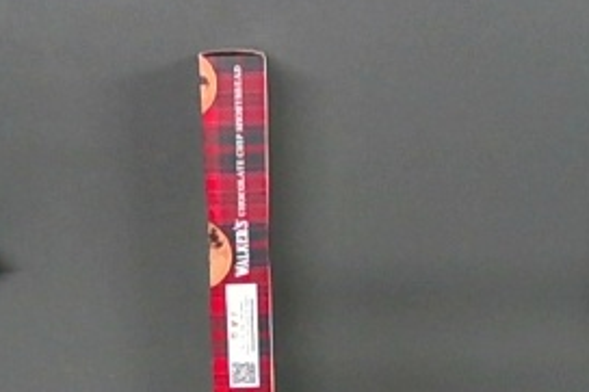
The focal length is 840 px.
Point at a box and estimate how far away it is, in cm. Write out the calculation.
Location: (234, 98)
Edges: (209, 233), (270, 231)
Size in pixels = √((270 − 209)² + (233 − 231)²) = 61 px
Physical size ≈ 3.7 cm
Distance from the camera = focal length × physical size / size in pixels = 840 × 3.7 / 61 = 51.0 cm
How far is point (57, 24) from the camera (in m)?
0.559
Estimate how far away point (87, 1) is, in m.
0.556
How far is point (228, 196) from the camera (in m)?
0.506
